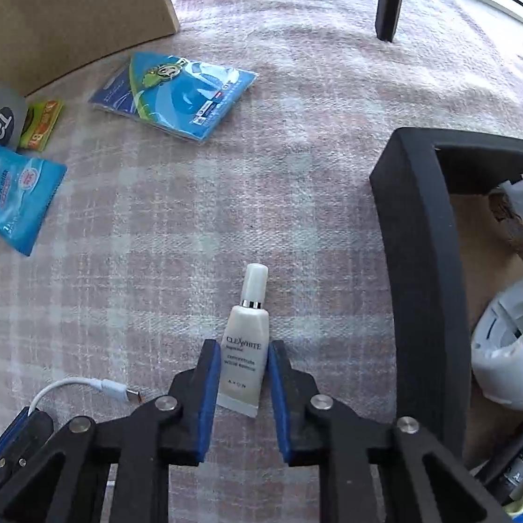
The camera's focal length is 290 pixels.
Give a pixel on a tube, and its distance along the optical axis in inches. (x=247, y=350), 4.5 inches
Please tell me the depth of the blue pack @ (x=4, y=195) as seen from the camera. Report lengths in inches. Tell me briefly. Somewhere near 5.7 inches.
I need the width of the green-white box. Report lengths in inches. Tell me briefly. The camera can't see the green-white box from here.
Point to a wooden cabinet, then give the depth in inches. I can't spot any wooden cabinet.
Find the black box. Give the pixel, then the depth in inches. (x=411, y=224), 3.3 inches
